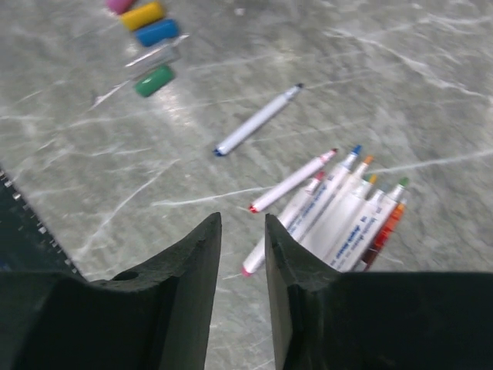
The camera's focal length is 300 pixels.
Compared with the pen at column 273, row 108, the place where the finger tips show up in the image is lower.
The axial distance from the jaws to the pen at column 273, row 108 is 11.9cm.
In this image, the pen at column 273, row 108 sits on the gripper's right.
